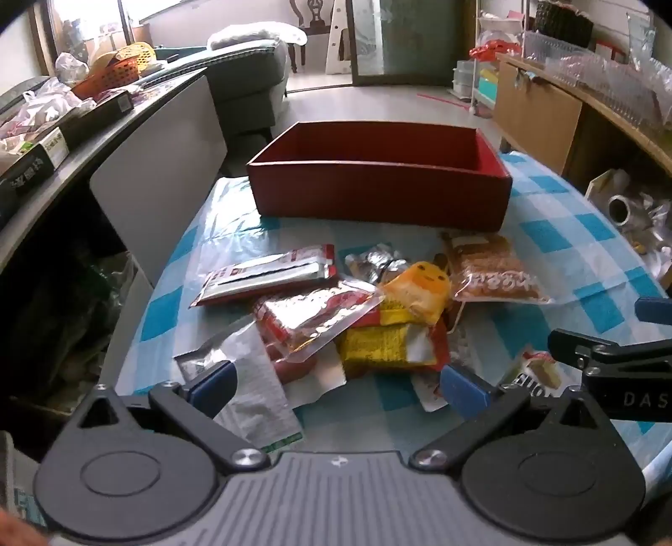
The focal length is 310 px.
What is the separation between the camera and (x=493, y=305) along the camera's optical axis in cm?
24.9

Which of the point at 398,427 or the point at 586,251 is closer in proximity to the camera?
the point at 398,427

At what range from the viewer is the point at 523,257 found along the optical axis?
0.934 feet

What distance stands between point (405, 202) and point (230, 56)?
2.741 ft

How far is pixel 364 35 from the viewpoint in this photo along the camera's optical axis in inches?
56.03

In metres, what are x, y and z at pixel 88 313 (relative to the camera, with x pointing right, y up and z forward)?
(-0.346, -0.030, 0.329)

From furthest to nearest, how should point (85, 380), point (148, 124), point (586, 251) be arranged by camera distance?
point (148, 124) → point (85, 380) → point (586, 251)

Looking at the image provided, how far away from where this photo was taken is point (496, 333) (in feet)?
0.757

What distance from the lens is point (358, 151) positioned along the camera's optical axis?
1.344 ft

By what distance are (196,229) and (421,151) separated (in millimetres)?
327

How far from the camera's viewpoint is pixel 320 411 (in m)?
0.204

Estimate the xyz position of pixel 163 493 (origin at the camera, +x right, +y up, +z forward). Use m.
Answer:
(-0.034, -0.039, 0.044)

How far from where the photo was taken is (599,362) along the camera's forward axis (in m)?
0.097

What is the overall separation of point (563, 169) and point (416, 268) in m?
0.657

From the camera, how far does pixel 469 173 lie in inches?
10.26

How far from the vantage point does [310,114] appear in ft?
4.323

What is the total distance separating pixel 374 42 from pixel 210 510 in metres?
2.133

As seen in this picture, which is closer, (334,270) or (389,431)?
(389,431)

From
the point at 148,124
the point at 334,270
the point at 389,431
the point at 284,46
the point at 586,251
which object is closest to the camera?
the point at 389,431

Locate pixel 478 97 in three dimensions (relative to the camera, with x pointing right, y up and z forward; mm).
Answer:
(632, 874, 1098)

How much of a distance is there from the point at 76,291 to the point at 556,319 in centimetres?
58.2

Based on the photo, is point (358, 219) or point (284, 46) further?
point (284, 46)

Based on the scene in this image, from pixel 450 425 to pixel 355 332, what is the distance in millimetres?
95
